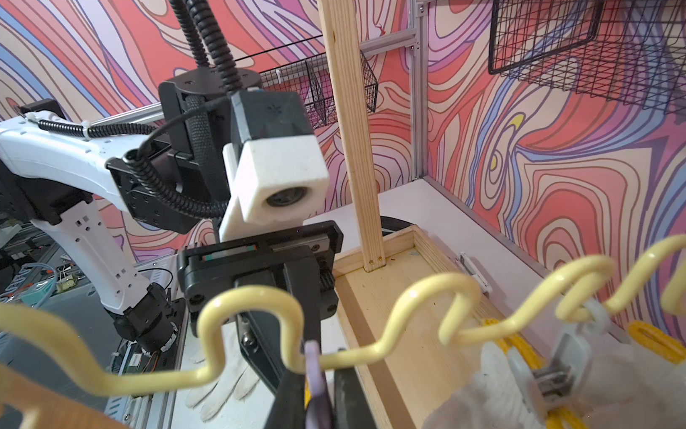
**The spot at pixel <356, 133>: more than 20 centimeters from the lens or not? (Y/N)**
Y

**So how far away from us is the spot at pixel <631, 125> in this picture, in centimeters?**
40.8 centimeters

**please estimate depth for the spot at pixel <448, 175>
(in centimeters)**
82.3 centimeters

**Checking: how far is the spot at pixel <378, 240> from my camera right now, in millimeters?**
599 millimeters

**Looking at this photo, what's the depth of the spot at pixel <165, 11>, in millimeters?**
553 millimeters

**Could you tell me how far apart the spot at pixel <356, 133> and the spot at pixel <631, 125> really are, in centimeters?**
37.3 centimeters

